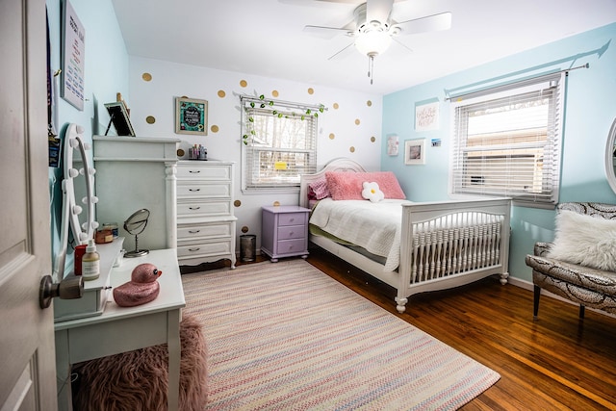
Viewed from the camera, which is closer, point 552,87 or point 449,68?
point 552,87

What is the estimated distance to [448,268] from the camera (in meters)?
2.68

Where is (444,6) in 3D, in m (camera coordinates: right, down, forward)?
(0.95, -1.39, 2.18)

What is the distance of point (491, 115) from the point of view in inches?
130

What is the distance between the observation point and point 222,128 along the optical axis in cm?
375

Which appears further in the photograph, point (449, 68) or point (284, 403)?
point (449, 68)

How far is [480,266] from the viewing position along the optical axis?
9.62 ft

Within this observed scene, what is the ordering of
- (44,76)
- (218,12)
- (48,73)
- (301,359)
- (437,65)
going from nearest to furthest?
(44,76), (48,73), (301,359), (218,12), (437,65)

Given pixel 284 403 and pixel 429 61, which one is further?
pixel 429 61

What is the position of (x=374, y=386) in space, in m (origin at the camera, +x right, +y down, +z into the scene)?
(0.35, 0.94, 1.63)

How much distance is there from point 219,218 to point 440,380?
245 cm

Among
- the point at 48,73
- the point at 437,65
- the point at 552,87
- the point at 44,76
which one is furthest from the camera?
the point at 437,65

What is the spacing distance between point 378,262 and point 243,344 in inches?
52.7

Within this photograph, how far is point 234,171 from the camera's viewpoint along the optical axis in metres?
3.69

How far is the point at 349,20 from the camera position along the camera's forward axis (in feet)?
7.99

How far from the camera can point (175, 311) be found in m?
1.09

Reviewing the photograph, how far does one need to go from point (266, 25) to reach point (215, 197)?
1.73 metres

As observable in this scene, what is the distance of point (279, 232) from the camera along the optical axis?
3703 mm

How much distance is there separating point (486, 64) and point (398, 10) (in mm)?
1633

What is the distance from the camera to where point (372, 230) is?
2779 mm

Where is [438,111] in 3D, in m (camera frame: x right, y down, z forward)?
(1.59, -1.15, 3.82)

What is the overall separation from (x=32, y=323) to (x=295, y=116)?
3.84 metres

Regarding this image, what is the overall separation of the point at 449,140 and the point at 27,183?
12.8ft
